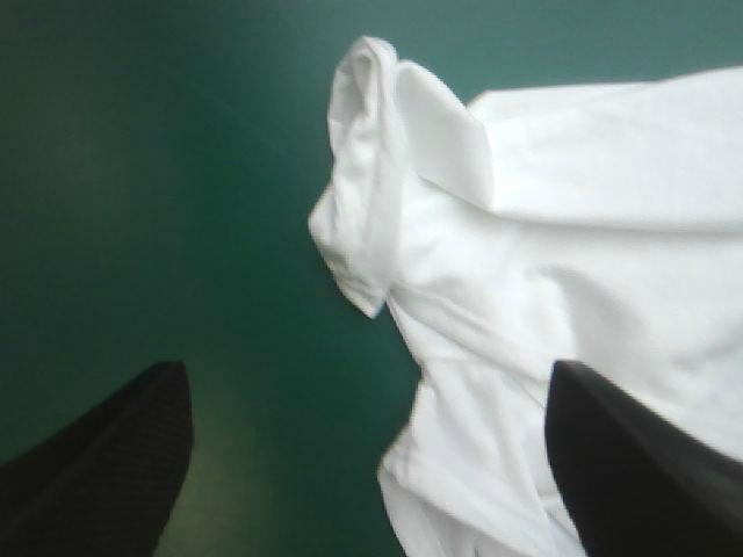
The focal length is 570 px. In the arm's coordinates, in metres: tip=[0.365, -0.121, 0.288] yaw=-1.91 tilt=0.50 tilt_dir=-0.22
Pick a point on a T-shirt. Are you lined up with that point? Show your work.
T-shirt: pixel (558, 231)
Going straight down, the gripper lands at: (397, 353)
Error right in the image ≈ 0.093 m
Error up in the image ≈ 0.066 m
Image right, in the arm's axes = (cos(yaw), sin(yaw)) = (cos(-1.91), sin(-1.91)) = (-0.333, -0.943)
Image up, in the arm's axes = (-sin(yaw), cos(yaw)) = (0.943, -0.333)
Move = error right × image right + error up × image up = 0.093 × (-0.333, -0.943) + 0.066 × (0.943, -0.333) = (0.031, -0.110) m
Goal = tip + move = (0.365, -0.121) + (0.031, -0.110) = (0.396, -0.231) m
Distance to move = √(0.031² + (-0.110)²) = 0.114 m
Lined up (within 0.02 m)? 0.114 ≥ 0.02, so no
